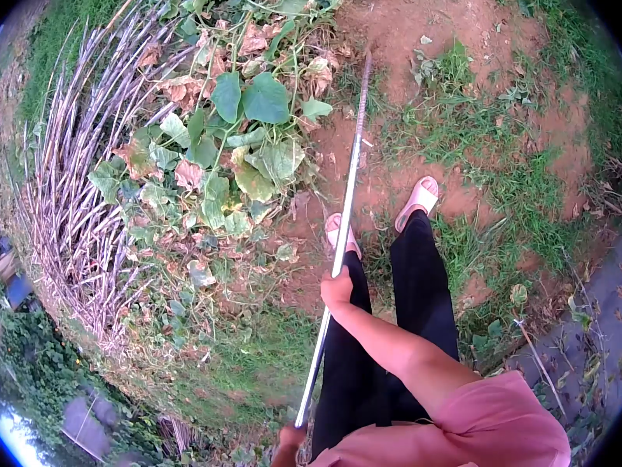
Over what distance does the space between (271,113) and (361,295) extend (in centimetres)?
64.8

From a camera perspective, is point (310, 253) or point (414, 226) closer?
point (414, 226)

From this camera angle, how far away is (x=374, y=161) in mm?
813

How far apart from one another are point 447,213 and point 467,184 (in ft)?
0.508

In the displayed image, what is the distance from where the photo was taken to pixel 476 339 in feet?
3.537

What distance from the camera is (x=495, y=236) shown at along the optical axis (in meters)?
0.940

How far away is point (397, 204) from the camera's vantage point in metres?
0.914

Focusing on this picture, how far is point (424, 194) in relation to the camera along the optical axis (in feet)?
2.708

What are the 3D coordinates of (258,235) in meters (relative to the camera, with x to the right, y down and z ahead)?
(-0.182, 0.006, 0.812)

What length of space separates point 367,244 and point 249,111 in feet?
2.249

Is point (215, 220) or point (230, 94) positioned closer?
point (230, 94)

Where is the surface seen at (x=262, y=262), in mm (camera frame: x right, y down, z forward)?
(-198, 116, 953)

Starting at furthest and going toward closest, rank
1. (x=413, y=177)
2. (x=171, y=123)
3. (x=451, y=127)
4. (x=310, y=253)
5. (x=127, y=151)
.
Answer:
(x=310, y=253)
(x=413, y=177)
(x=451, y=127)
(x=171, y=123)
(x=127, y=151)

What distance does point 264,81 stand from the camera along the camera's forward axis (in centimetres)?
43.9

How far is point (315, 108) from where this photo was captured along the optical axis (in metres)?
0.569

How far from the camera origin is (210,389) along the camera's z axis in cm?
188.4

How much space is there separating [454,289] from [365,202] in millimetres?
572

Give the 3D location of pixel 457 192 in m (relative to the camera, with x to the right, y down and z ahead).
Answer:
(0.615, -0.169, 0.857)

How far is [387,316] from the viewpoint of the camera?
43.74 inches

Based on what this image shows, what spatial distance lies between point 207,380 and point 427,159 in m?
2.280

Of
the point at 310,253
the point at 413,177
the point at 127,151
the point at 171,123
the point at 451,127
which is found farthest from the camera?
the point at 310,253

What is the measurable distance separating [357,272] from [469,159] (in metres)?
0.632

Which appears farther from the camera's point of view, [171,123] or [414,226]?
[414,226]
